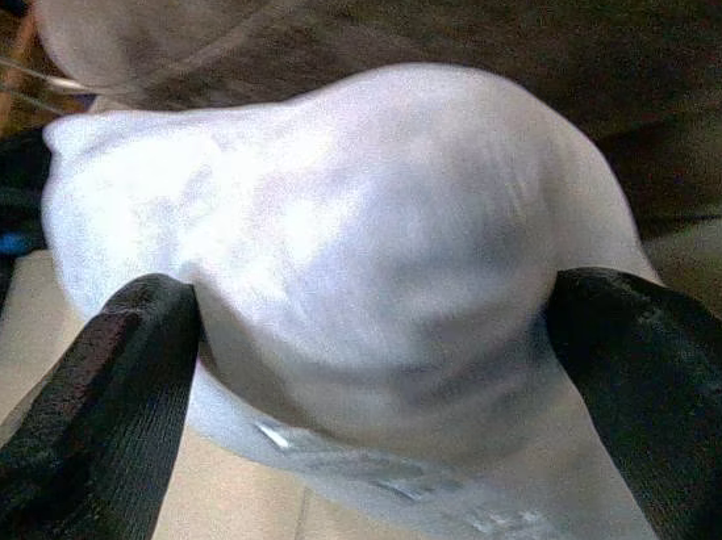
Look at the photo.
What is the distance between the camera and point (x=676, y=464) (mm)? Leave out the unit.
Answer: 71
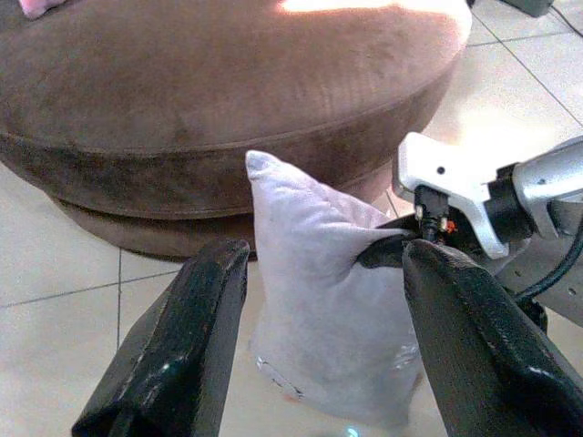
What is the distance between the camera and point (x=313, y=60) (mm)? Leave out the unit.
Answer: 420
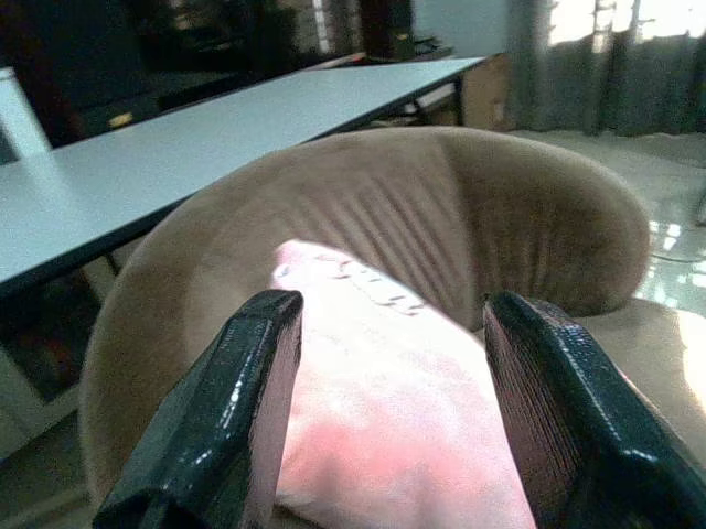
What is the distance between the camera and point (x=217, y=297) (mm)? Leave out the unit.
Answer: 443
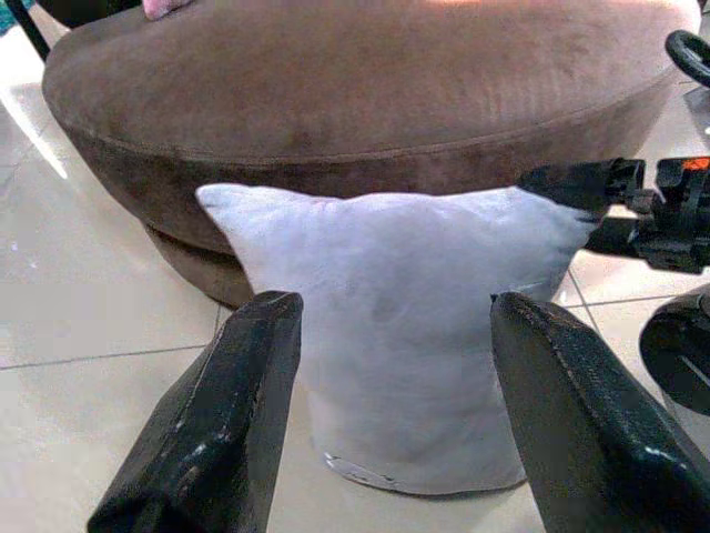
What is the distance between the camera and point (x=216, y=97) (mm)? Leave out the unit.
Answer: 394
